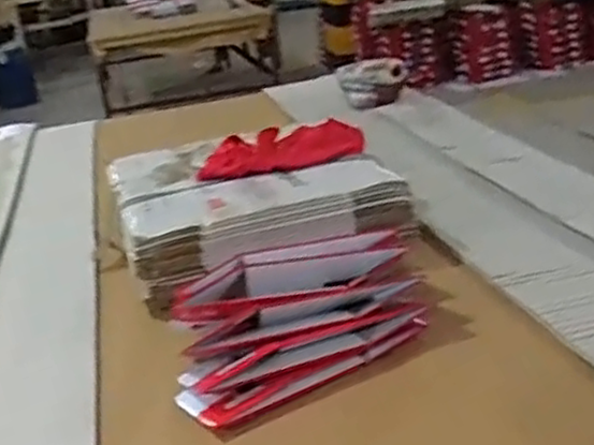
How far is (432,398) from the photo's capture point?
0.949 m

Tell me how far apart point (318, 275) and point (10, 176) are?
4.064 ft

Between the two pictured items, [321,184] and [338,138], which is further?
[338,138]

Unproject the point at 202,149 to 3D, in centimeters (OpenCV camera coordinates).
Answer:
(-20.5, -15.8, 166.0)

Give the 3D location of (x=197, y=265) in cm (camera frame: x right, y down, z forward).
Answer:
(-15.5, 6.7, 118.9)

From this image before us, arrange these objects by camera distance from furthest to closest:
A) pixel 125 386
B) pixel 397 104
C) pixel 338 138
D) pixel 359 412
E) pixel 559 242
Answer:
pixel 397 104
pixel 338 138
pixel 559 242
pixel 125 386
pixel 359 412

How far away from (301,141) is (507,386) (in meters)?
0.703

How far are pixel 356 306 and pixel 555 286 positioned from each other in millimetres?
320

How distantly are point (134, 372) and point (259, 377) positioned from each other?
21.2 cm

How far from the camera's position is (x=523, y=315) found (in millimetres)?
1078

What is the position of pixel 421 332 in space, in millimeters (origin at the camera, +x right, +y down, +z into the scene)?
(178, 158, 1110)

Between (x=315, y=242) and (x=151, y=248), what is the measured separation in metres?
0.255

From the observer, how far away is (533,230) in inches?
55.21

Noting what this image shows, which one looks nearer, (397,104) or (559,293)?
(559,293)

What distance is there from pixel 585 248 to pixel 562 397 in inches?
16.44

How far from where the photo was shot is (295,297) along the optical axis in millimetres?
1036

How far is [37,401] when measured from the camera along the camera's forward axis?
0.982 metres

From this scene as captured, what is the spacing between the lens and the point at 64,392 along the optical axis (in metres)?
0.999

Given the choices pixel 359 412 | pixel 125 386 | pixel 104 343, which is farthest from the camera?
pixel 104 343

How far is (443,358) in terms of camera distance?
40.22 inches

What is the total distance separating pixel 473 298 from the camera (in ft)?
3.831

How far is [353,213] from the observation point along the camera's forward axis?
1258mm

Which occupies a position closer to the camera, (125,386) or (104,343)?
(125,386)
